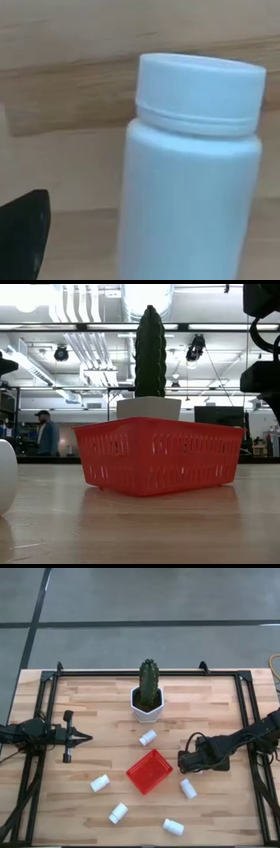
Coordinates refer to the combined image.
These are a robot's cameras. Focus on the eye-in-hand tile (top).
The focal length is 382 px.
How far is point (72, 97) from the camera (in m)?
0.132
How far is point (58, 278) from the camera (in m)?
0.154
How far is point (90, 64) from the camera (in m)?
0.128
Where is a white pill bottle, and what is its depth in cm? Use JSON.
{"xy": [191, 211], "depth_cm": 10.2}
